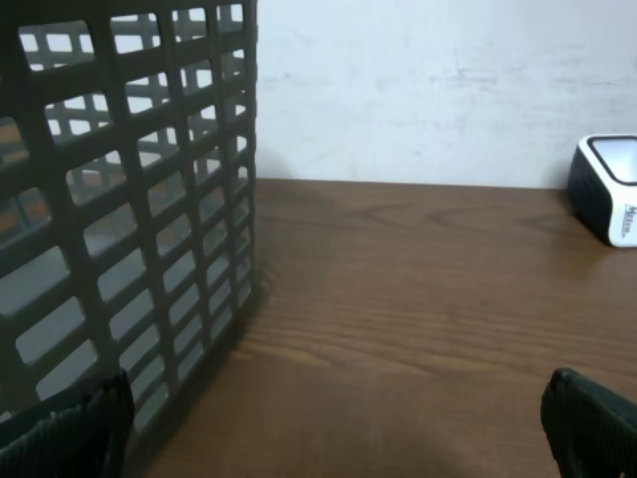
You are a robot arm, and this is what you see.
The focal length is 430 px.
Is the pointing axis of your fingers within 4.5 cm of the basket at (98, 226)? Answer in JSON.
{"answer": false}
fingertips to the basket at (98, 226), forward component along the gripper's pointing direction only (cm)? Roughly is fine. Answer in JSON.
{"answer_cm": 8}
